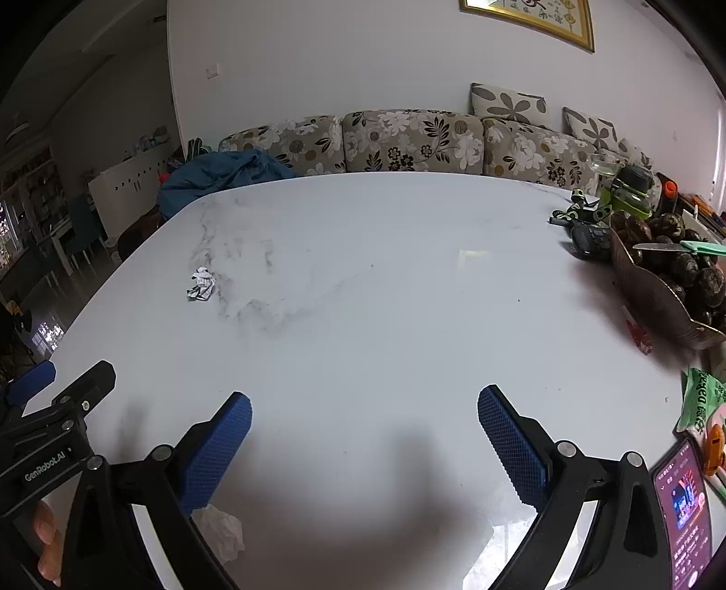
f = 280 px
How far away from the viewer does the crumpled white tissue near (223,531) sit? Report lengths in millimeters. Just the number. -> 87
how far away is the floral sofa near (408,139) from the camera in this shot
Report lengths in millimeters. Just the number. -> 1280
Estimate the distance that separates pixel (161,313) and the floral sofa near (408,139). Report lengths in millimeters. Just the number. -> 1397
